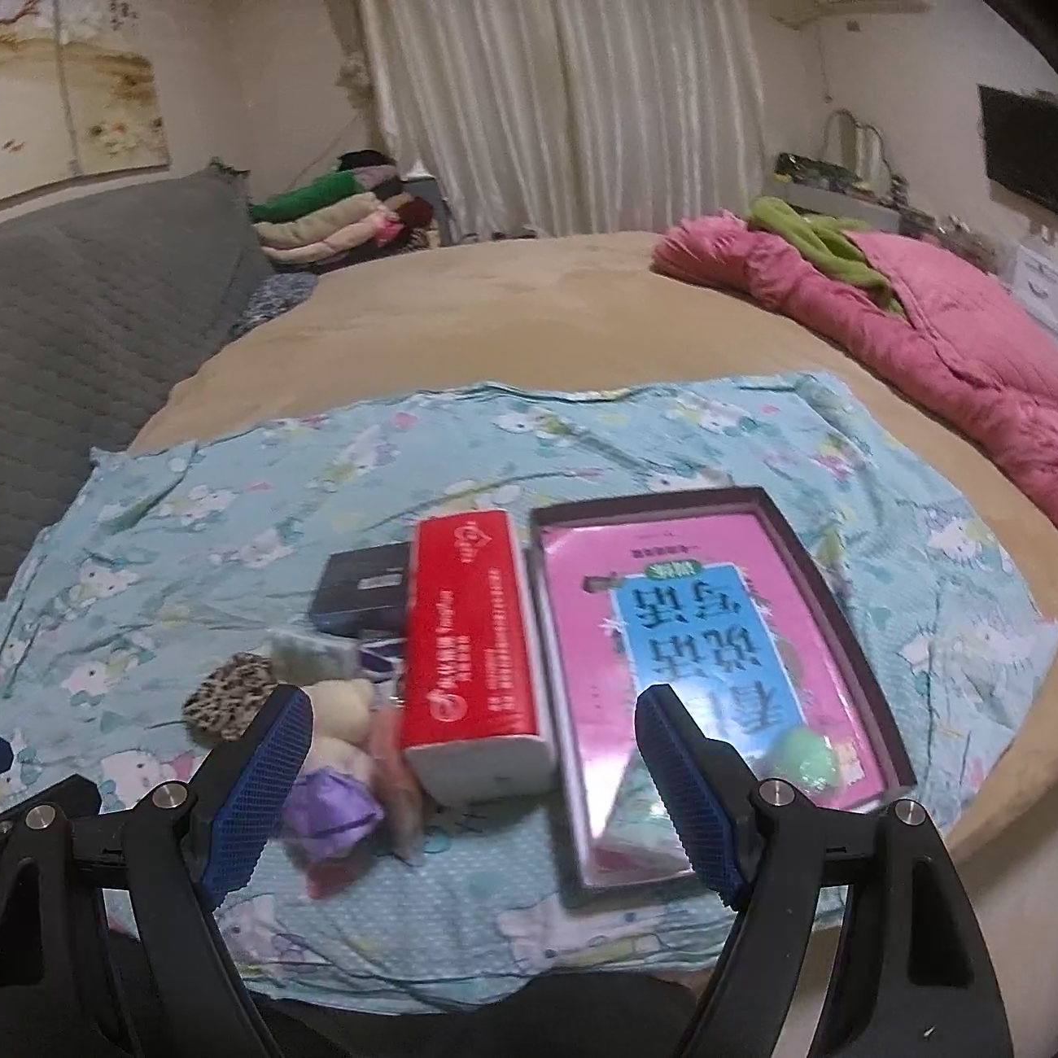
[request] Say the depth of the Hello Kitty cloth @ x=186, y=556. [cm]
[reply] Close to 51.5 centimetres.
[request] Would a 5.2 centimetres slot accommodate the soft red-wrapped tissue pack widthwise? True or false?
[reply] false
[request] I want to know how far the soft red-wrapped tissue pack is from the camera. [cm]
[reply] It's roughly 24.2 centimetres from the lens.
[request] Between the soft red-wrapped tissue pack @ x=476, y=725 and the Hello Kitty cloth @ x=186, y=556, how far is it (cm)?
[reply] It's about 44.3 centimetres.
